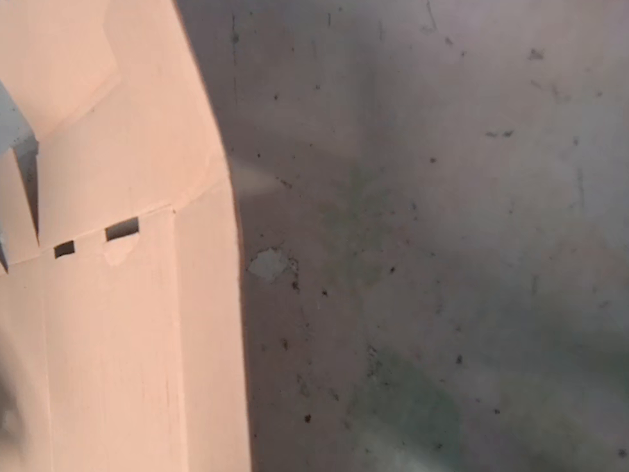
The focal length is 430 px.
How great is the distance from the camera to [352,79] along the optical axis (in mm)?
141

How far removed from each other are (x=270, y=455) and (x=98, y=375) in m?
0.07

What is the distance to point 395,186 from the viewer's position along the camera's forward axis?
13.5 cm

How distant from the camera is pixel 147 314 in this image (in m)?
0.12

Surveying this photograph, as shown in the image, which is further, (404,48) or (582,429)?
(404,48)

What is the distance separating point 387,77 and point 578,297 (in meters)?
0.07

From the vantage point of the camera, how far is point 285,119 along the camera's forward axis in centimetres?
14.7

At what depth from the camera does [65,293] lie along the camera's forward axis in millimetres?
152

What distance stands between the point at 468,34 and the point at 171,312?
0.11 m

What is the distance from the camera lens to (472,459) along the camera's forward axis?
12.3cm

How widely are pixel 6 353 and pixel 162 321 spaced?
0.13 m

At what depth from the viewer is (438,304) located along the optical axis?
0.13 metres

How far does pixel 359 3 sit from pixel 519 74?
49 mm

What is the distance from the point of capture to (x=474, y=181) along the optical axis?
0.13 meters

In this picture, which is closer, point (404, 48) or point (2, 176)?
point (404, 48)

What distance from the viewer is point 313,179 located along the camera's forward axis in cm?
14.3

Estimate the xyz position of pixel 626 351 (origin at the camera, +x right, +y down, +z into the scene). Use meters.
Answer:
(0.070, 0.026, 0.116)

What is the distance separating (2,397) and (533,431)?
8.49 inches

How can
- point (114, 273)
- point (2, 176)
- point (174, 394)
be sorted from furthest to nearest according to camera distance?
1. point (2, 176)
2. point (114, 273)
3. point (174, 394)

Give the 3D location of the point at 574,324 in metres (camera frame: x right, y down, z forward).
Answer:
(0.061, 0.021, 0.120)

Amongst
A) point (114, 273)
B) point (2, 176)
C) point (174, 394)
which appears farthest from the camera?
point (2, 176)

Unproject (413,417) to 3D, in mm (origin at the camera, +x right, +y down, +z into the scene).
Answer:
(27, 49, 129)
